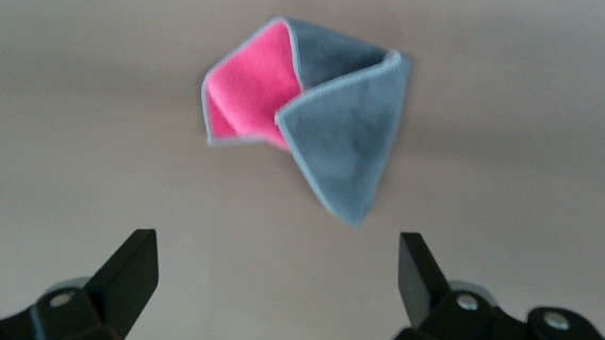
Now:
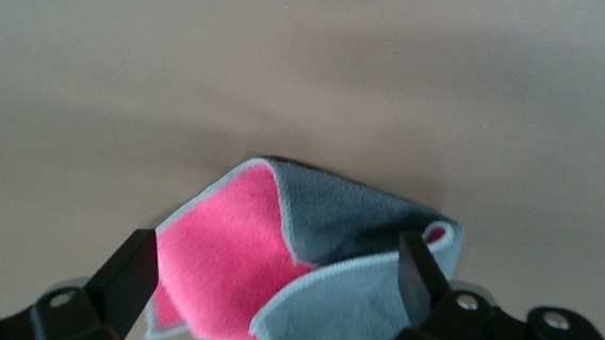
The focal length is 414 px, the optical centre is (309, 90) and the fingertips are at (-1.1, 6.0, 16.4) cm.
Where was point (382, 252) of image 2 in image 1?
[358, 71]
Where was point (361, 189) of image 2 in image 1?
[344, 37]
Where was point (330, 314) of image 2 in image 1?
[326, 120]
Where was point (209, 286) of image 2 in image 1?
[247, 103]
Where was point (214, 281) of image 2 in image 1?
[250, 101]
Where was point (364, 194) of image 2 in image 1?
[346, 40]
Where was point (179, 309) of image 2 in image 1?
[228, 119]
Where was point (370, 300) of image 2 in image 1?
[351, 111]
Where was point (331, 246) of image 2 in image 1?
[325, 74]
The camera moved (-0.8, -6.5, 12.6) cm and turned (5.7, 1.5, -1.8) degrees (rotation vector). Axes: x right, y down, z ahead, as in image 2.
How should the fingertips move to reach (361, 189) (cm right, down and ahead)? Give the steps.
Match in image 1: (344, 37)
Lens distortion: small
Corrected for the turn = (344, 37) rotated by (-5.7, -1.5, 1.8) degrees = (334, 79)
Disparity in y = 79 − 189 = -110 px
Pixels from centre = 79 − 90 = -11 px
Depth = (focal length × move down − pixels from centre × move ahead) ÷ disparity = (414 × (-6.5) − (-11) × 12.6) ÷ (-110) = (-2691 − (-138.6)) ÷ (-110) = -2552.4 ÷ (-110) = 23.2 cm
Right of the camera = (x − centre x) × depth ÷ focal length = (361 − 309) × 23.2 ÷ 414 = 2.9 cm
Down from the camera = (y − centre y) × depth ÷ focal length = (189 − 90) × 23.2 ÷ 414 = 5.5 cm
From the fingertips = (right, down, depth) − fingertips = (2.9, 5.5, 23.2) − (-1.1, 6.0, 16.4) = (4.0, -0.5, 6.8) cm
Would the fingertips close on that exact spot? no
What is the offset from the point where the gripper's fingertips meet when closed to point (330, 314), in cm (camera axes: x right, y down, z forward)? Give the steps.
Match in image 1: (326, 120)
Lens distortion: small
Corrected for the turn = (326, 120) rotated by (-5.7, -1.5, 1.8) degrees = (314, 162)
Disparity in y = 162 − 314 = -152 px
Pixels from centre = 162 − 90 = 72 px
Depth = (focal length × move down − pixels from centre × move ahead) ÷ disparity = (414 × (-6.5) − 72 × 12.6) ÷ (-152) = (-2691 − 907.2) ÷ (-152) = -3598.2 ÷ (-152) = 23.7 cm
Right of the camera ≈ 1.2 cm
Down from the camera ≈ 13.0 cm
From the fingertips = (right, down, depth) − fingertips = (1.2, 13.0, 23.7) − (-1.1, 6.0, 16.4) = (2.3, 7.0, 7.3) cm
Would the fingertips close on that exact spot? no
